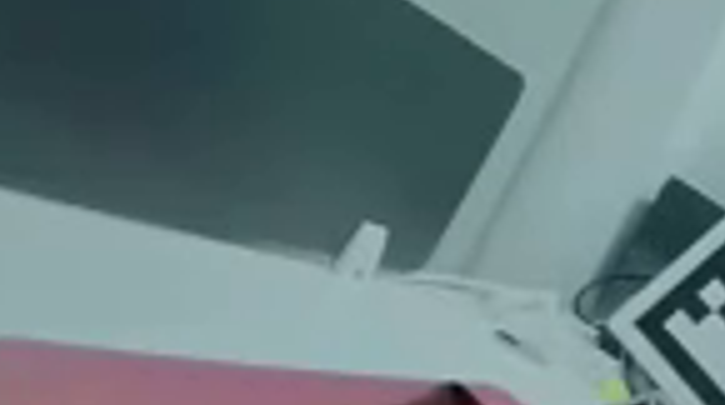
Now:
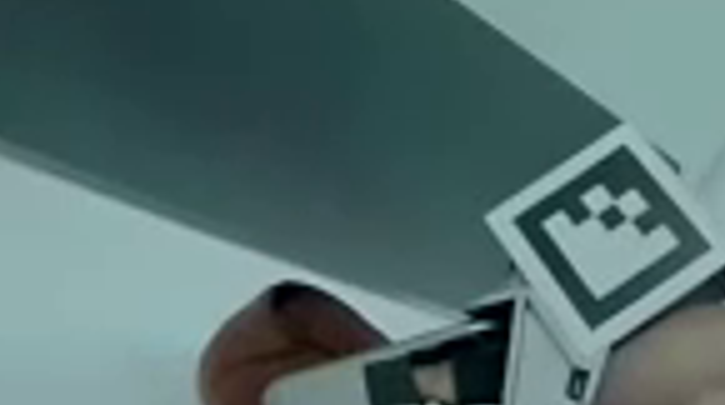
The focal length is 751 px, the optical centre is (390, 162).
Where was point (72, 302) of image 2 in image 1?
out of view
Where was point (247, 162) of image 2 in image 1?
[28, 103]
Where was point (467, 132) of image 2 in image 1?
[280, 53]
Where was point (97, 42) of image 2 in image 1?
out of view
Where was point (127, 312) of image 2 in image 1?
out of view
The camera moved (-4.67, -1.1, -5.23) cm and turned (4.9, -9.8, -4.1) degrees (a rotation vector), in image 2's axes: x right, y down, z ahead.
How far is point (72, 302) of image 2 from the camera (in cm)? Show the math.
In image 1: out of view, so can't triangulate
Estimated depth ~ 37.1 cm
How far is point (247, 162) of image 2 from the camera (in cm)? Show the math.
In image 1: (28, 103)
Lens distortion: too large to triangulate
Estimated depth ~ 55.2 cm
